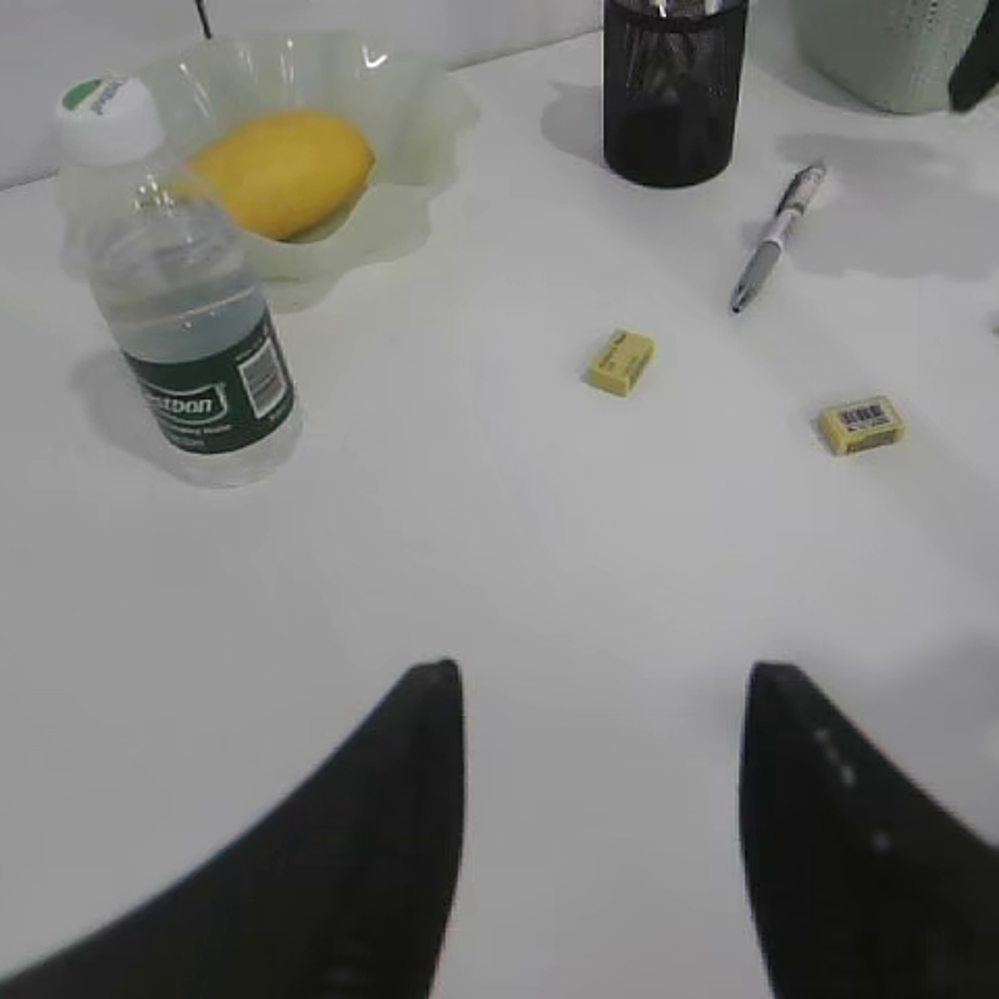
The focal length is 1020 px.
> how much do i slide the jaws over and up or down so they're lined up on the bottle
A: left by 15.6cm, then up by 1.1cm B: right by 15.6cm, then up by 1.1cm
A: left by 15.6cm, then up by 1.1cm
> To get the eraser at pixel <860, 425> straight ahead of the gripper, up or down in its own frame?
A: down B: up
A: down
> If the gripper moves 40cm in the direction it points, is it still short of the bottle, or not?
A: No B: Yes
A: No
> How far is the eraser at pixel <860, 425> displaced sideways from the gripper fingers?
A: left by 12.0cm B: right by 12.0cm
B: right by 12.0cm
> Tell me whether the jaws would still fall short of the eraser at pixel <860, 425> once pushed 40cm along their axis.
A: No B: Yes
A: No
